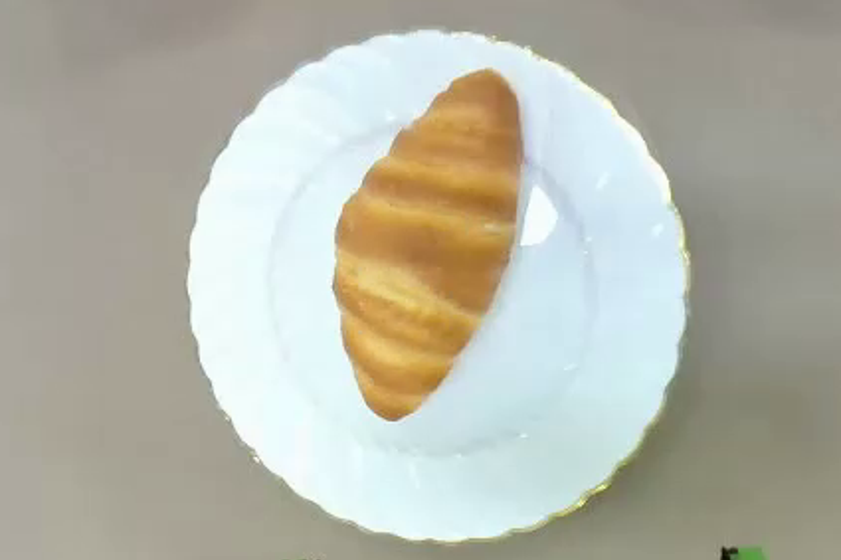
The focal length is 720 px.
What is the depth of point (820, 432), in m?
0.29
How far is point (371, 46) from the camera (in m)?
0.27
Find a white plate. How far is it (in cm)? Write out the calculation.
Pixel: (553, 392)
Edges: (423, 540), (452, 34)
Apparent size = √((452 - 423)² + (540 - 34)²) = 507 px
True size ≈ 21.6 cm
Distance = focal length · true size / apparent size = 720 · 21.6 / 507 = 30.7 cm
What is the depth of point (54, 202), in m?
0.33
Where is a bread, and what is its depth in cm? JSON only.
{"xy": [426, 232], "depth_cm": 25.0}
